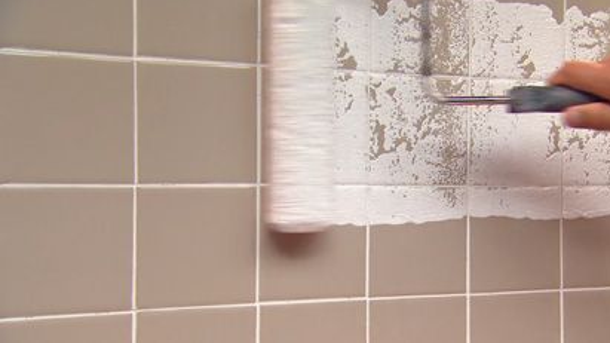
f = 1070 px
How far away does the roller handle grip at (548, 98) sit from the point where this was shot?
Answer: The roller handle grip at (548, 98) lies at roughly 0.935 m from the camera.
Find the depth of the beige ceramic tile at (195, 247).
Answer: In this image, the depth of the beige ceramic tile at (195, 247) is roughly 0.972 m.
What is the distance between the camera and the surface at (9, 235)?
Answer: From the lens, the surface at (9, 235) is about 0.924 m away.
